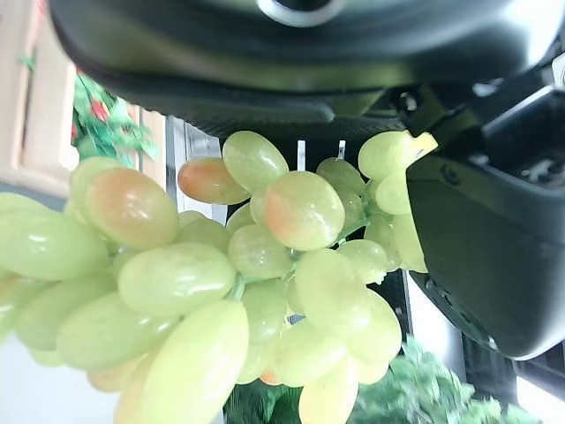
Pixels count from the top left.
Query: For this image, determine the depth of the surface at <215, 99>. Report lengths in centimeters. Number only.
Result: 5.5
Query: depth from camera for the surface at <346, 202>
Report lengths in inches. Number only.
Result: 4.3
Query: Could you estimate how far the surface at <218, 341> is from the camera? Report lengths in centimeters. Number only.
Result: 6.5
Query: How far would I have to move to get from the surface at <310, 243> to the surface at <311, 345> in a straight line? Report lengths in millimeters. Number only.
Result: 29
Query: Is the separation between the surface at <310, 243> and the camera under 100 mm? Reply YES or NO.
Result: YES
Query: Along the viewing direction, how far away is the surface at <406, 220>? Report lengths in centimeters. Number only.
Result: 9.7
